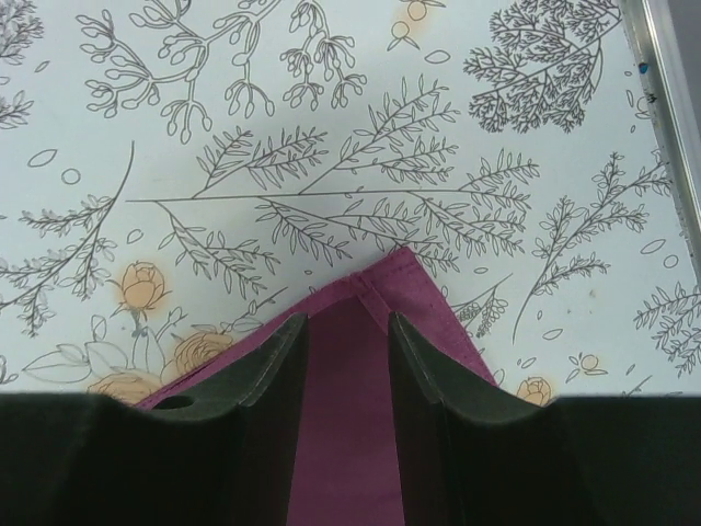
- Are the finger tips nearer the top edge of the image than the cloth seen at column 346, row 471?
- Yes.
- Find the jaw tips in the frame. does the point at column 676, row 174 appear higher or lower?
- Higher.
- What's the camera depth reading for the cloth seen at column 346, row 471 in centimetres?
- Roughly 18.9 cm.
